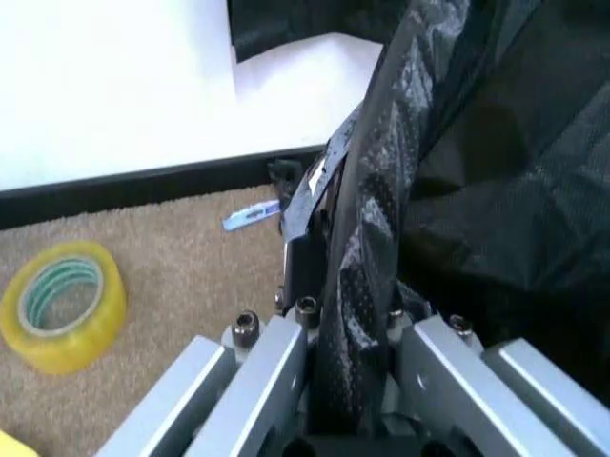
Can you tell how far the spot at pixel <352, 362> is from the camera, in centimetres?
8 centimetres.
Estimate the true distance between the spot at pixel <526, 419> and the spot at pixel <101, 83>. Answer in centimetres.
47 centimetres.
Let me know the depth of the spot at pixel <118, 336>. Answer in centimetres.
39 centimetres.
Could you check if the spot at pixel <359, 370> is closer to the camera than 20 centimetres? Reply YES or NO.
YES.
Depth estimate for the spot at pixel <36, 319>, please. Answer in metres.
0.38 metres.
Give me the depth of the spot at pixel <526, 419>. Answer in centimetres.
6 centimetres.
